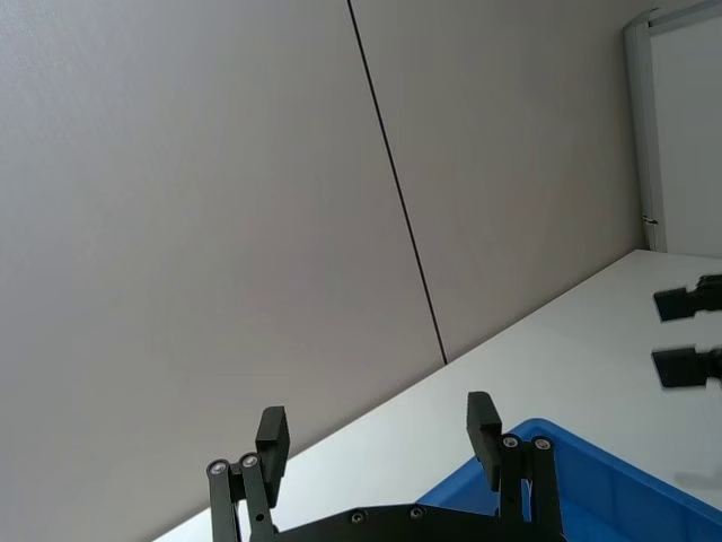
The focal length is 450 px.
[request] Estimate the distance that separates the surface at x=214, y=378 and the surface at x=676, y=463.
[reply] about 17.1 inches
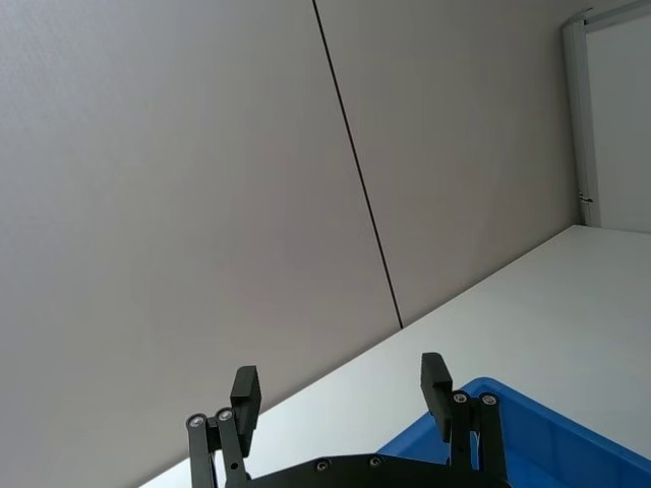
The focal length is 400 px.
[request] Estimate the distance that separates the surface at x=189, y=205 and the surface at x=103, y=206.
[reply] about 3.4 inches
